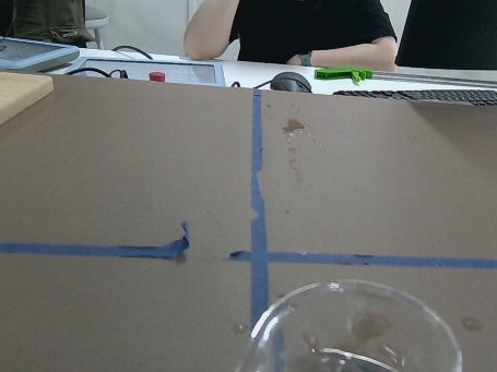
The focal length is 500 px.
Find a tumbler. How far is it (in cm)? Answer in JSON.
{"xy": [353, 352], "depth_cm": 21.5}
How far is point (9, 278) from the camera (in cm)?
26.5
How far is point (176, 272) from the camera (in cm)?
28.6
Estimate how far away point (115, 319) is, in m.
0.246
